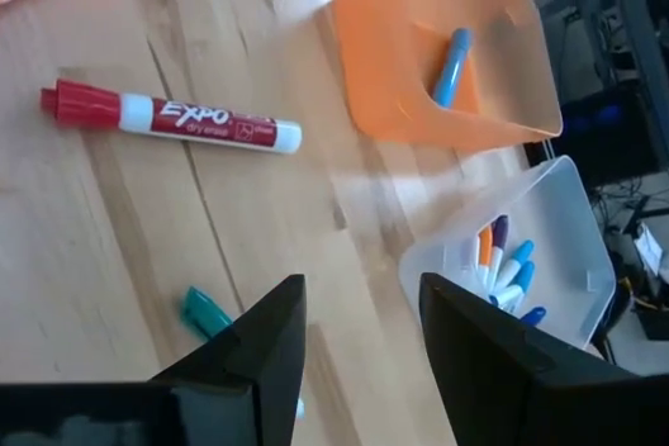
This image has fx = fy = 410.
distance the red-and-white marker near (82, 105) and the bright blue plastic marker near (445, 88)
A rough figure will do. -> 10 inches
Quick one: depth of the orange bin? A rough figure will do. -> 9 inches
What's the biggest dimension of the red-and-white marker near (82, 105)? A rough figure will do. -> 5 inches
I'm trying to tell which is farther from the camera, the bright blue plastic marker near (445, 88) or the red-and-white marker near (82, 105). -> The bright blue plastic marker
